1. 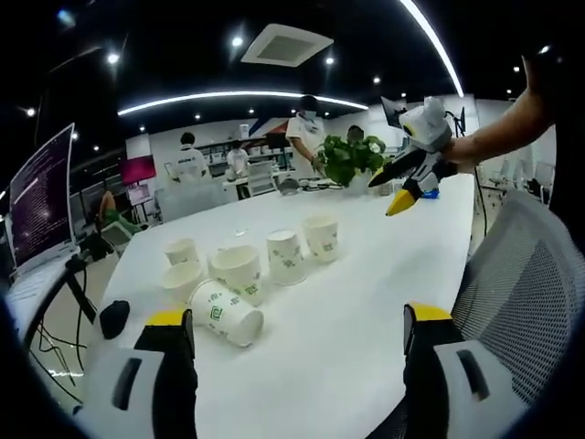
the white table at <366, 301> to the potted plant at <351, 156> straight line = 69.8 cm.
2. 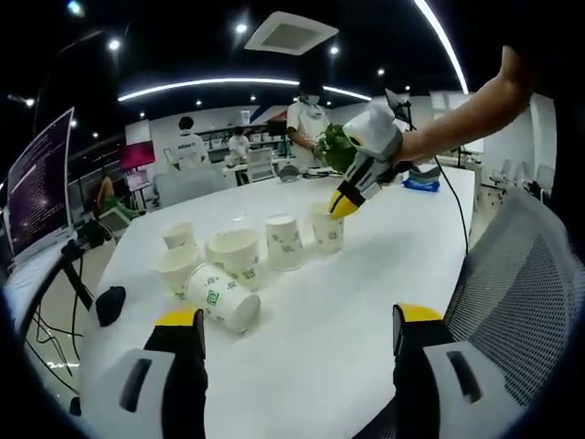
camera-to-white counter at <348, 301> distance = 24.6 cm.
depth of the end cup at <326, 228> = 35.0 cm.
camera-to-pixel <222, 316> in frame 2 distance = 19.0 cm.
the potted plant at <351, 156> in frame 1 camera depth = 80.7 cm.
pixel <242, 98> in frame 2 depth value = 468.1 cm.
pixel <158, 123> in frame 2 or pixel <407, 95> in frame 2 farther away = Pixel <407, 95> in frame 2.
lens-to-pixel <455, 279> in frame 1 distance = 23.8 cm.
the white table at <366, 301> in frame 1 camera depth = 25.7 cm.
